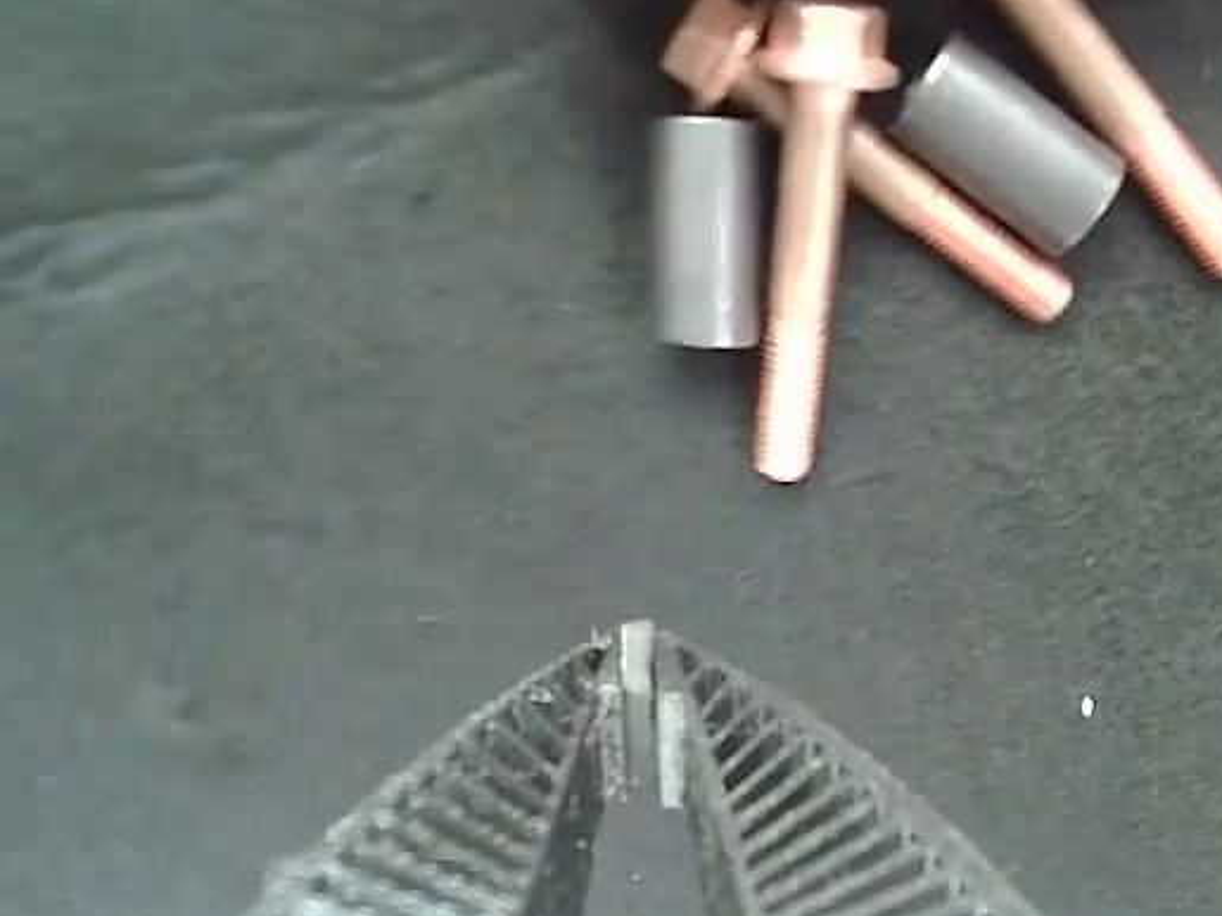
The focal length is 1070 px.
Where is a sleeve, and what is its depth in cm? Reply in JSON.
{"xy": [708, 226], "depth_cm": 16.6}
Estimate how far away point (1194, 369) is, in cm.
18.2
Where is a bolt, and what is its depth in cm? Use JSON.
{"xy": [805, 245], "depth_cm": 16.8}
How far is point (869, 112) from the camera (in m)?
0.174
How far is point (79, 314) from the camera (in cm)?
19.2
